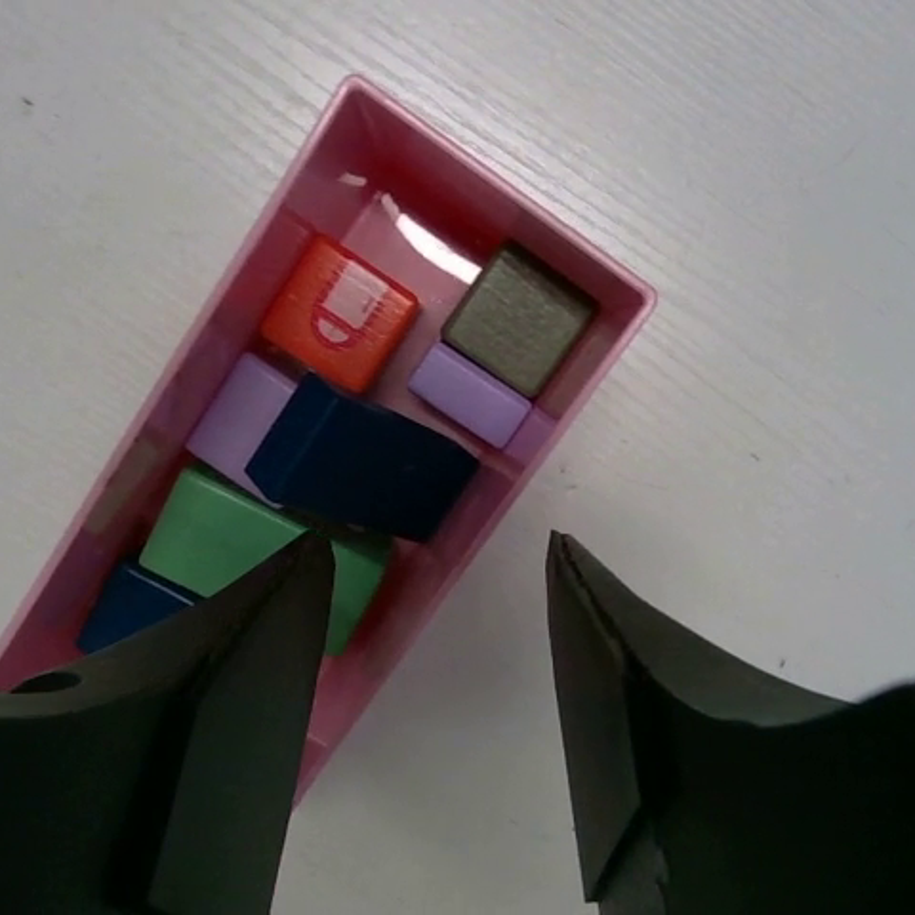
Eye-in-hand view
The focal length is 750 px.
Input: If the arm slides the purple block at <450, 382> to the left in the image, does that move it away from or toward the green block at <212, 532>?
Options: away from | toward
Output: toward
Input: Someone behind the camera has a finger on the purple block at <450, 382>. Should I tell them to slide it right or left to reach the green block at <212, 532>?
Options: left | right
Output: left
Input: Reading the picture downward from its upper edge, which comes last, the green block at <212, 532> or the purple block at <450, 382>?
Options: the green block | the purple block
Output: the green block
